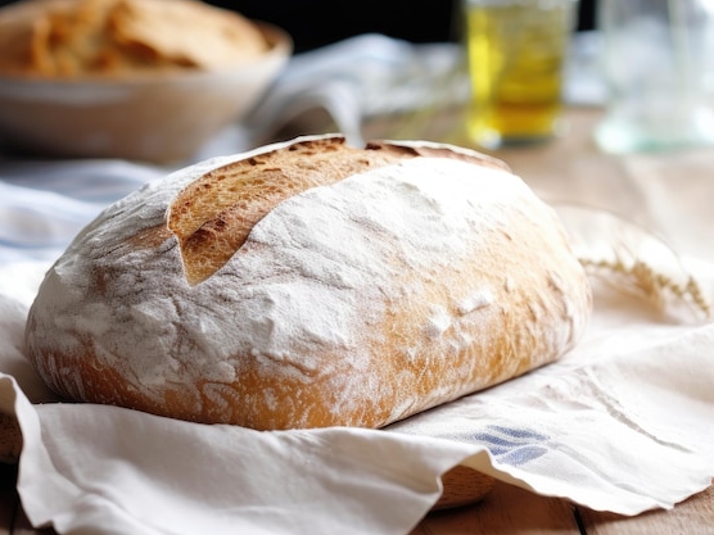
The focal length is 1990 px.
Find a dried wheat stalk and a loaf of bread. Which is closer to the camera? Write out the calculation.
Dried wheat stalk: pixel (635, 262), depth ~ 93.6 cm
Loaf of bread: pixel (311, 286), depth ~ 77.5 cm
Depths: 77.5 < 93.6
Closer to the camera: loaf of bread
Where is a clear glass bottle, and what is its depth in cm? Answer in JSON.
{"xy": [520, 1], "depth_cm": 123.2}
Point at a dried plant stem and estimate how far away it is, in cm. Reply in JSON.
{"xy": [651, 282], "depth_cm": 92.0}
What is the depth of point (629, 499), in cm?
75.2
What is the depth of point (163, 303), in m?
0.771
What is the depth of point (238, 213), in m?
0.809
